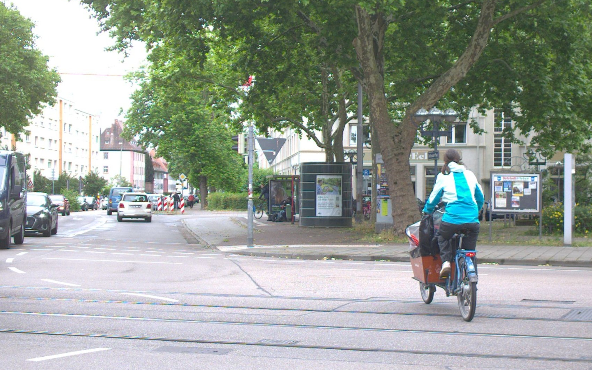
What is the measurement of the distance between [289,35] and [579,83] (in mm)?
14118

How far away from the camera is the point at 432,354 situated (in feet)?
33.1

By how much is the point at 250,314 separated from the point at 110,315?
149 centimetres

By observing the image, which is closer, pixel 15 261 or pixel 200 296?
pixel 200 296

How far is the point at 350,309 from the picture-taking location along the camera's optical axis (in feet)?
44.6

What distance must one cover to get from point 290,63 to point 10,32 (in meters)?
24.9

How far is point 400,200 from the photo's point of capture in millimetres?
41024

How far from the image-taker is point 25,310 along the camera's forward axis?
13.3 meters

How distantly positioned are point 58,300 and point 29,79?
192ft

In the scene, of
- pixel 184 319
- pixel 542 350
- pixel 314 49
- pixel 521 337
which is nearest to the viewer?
pixel 542 350

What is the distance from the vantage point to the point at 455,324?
1220 centimetres

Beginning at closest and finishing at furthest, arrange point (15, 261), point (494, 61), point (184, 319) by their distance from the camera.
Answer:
point (184, 319) → point (15, 261) → point (494, 61)

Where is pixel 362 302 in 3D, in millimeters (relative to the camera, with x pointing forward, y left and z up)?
(14378, -802, -1395)

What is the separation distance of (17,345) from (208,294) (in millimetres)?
4888

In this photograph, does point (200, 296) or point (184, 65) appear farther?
point (184, 65)

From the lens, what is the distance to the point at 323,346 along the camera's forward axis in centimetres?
1056

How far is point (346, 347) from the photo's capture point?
10.4m

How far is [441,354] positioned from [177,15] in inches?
1238

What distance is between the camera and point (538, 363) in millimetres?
9601

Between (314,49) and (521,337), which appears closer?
(521,337)

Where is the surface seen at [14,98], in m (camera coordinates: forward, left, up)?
(72.55, 17.03, 5.19)

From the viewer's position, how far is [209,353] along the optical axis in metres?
10.1

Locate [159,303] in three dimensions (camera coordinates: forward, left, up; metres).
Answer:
(14.03, 1.60, -1.37)
